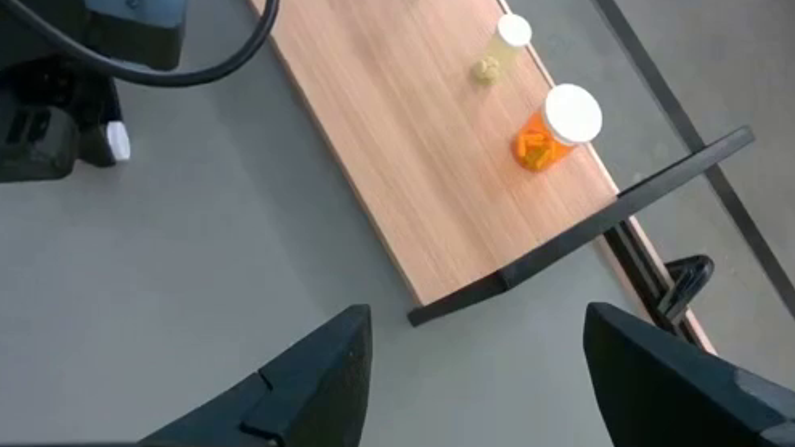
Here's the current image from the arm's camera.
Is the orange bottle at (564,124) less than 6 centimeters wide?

Yep

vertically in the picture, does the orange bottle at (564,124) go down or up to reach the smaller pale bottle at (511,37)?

up

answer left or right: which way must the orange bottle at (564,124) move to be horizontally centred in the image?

left

